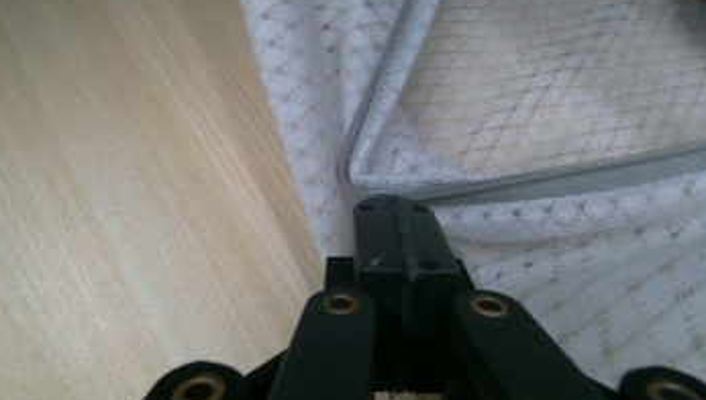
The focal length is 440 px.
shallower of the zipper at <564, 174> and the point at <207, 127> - the zipper at <564, 174>
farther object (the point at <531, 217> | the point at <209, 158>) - the point at <209, 158>
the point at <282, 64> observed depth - 0.13 m
